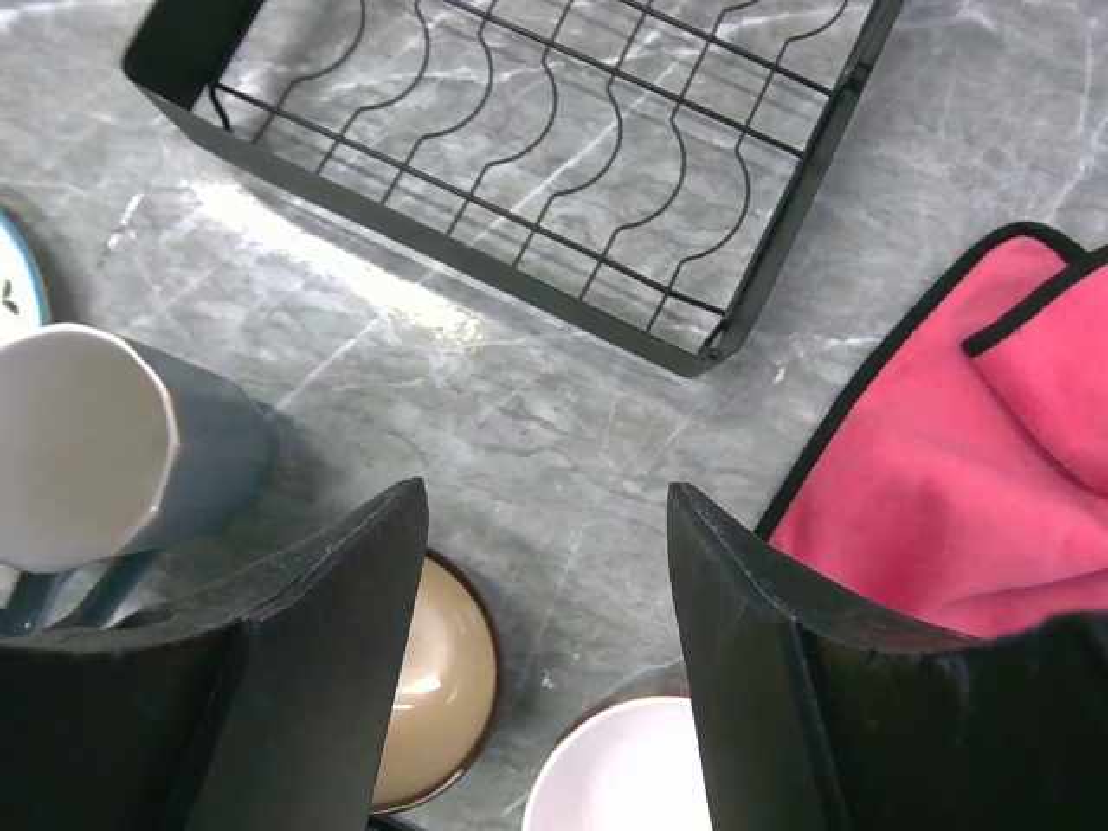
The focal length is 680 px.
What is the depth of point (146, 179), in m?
0.35
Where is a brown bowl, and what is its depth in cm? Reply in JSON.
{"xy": [447, 691], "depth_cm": 31.4}
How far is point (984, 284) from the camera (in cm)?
34.7
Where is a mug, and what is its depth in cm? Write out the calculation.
Pixel: (132, 449)
Endpoints: (135, 343), (135, 551)
Size in the image = 551 - 343 = 208 px
Real size ≈ 7.3 cm
Depth = focal length · real size / size in the image = 680 · 7.3 / 208 = 23.9 cm
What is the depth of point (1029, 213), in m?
0.36
